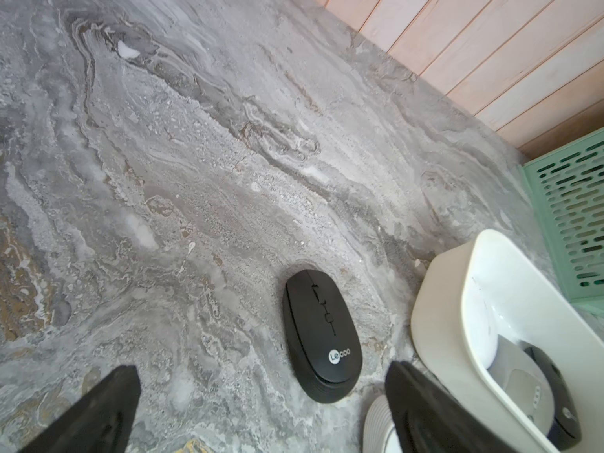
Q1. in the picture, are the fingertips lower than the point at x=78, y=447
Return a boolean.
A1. false

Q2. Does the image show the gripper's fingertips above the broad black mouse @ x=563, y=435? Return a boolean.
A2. true

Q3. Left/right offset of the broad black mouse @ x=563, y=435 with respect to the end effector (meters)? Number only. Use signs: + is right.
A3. +0.293

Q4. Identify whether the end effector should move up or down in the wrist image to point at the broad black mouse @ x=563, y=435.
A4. down

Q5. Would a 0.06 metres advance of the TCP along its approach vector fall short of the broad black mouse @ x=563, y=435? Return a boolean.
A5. true

